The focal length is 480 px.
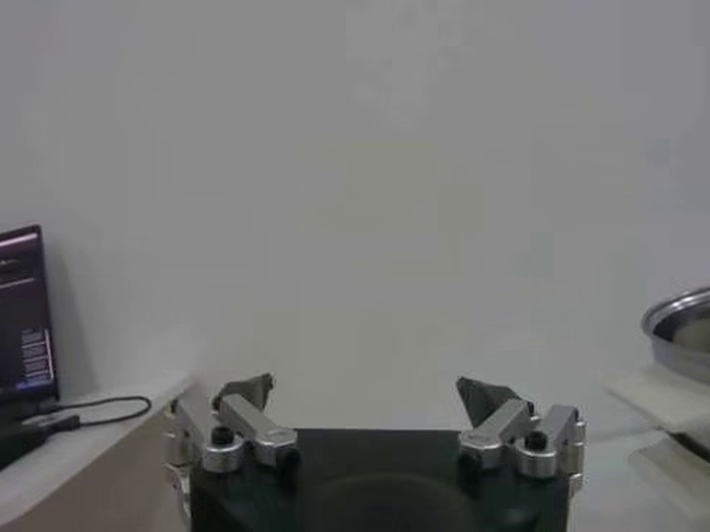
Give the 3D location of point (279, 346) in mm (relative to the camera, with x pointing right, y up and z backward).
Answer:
(-105, -112, -663)

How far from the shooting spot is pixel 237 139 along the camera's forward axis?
65.1 centimetres

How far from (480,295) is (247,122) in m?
0.392

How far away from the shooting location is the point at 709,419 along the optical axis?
0.278 meters

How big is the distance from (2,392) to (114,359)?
15.2 centimetres

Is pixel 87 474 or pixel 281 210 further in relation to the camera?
pixel 87 474

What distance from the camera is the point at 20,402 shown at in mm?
643

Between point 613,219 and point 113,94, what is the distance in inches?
27.50

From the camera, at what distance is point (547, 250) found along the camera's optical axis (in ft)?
2.043

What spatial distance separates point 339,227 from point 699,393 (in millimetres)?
442

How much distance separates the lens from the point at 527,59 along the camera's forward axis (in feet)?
2.008

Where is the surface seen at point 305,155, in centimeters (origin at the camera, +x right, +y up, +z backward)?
(-6.7, 14.9, -64.4)

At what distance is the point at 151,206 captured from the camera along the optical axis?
2.187ft

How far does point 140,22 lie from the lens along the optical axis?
0.653 m

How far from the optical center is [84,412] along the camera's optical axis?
55.5 centimetres

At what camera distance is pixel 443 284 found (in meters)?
0.638

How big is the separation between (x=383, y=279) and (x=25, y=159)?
0.546 m

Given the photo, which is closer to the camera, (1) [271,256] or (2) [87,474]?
(1) [271,256]

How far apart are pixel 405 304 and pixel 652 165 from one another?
359 mm

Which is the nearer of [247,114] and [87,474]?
[247,114]

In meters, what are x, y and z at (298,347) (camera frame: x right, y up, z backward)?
(-0.079, -0.113, -0.661)
